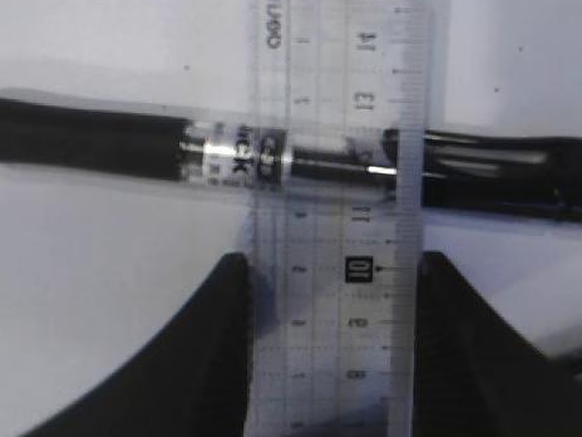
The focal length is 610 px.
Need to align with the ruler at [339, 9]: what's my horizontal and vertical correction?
right by 0.2cm, up by 5.1cm
